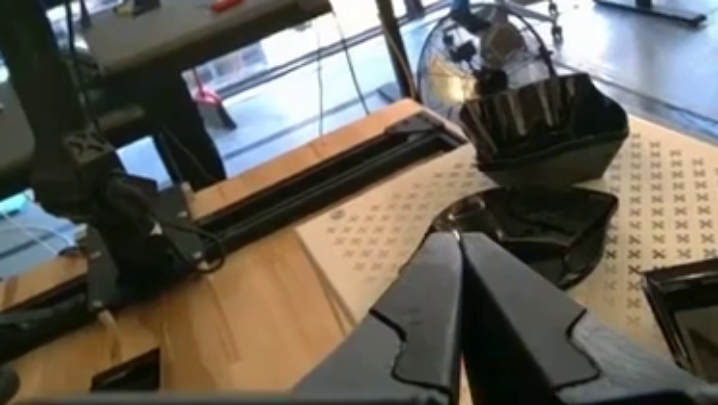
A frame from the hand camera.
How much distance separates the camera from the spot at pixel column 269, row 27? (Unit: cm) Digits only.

110.6

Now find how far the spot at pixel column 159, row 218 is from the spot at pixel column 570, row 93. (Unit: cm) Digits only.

48.4

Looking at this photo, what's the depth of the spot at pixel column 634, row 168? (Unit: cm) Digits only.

35.7

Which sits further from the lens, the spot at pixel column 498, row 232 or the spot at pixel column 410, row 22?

spot at pixel column 410, row 22

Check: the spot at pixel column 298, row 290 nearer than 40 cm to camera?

no

